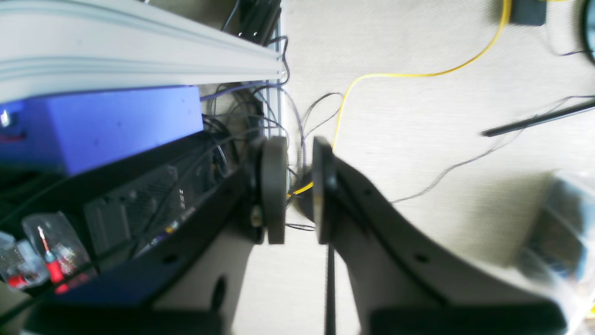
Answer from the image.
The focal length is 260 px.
the spot at pixel x=466, y=120 z-depth:
40 centimetres.
the spot at pixel x=578, y=102 camera range:
37 centimetres.
range to the spot at pixel x=331, y=72:
40 centimetres.
real distance the spot at pixel x=331, y=72 to the spot at pixel x=430, y=168:
23 centimetres.
the spot at pixel x=340, y=44 → the spot at pixel x=391, y=163 length:
21 centimetres.
the spot at pixel x=340, y=44 depth from viewpoint:
39 centimetres.
line length the spot at pixel x=543, y=71 to the spot at pixel x=466, y=120:
12 centimetres.
